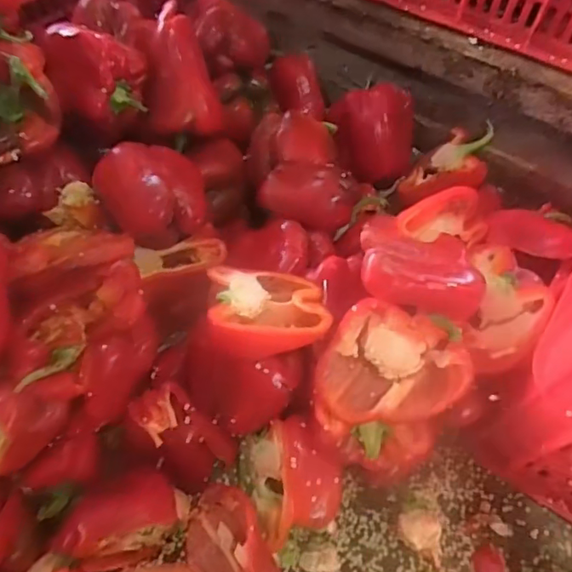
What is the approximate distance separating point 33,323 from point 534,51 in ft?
1.919

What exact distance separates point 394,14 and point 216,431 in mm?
527

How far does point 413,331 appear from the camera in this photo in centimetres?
41.8

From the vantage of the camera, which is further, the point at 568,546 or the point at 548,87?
the point at 548,87

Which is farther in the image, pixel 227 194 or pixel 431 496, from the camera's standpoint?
pixel 227 194

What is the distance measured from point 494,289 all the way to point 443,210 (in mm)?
82

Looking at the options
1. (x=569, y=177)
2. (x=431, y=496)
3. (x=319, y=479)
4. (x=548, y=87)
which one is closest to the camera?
(x=319, y=479)

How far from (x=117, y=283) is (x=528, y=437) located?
36.0 cm

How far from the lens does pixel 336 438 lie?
441 mm

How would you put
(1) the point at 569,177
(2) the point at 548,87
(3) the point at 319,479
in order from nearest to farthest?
(3) the point at 319,479 → (2) the point at 548,87 → (1) the point at 569,177

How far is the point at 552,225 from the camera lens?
548mm

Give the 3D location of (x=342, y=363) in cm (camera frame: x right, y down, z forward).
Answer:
(4.8, 6.5, 45.4)

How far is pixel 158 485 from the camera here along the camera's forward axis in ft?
1.561

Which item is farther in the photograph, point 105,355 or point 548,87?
point 548,87

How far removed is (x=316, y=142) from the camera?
607 mm

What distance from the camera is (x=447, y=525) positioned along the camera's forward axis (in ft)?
1.707

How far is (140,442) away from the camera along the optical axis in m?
0.506

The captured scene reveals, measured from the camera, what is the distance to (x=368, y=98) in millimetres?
665

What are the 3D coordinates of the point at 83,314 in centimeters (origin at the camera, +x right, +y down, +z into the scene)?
(-17.7, 2.5, 47.2)

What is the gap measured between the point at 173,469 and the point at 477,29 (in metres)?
0.577

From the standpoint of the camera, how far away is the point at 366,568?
1.650ft

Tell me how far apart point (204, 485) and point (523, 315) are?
1.092 feet

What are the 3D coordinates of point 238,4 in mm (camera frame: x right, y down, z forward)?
(-68, -403, 773)
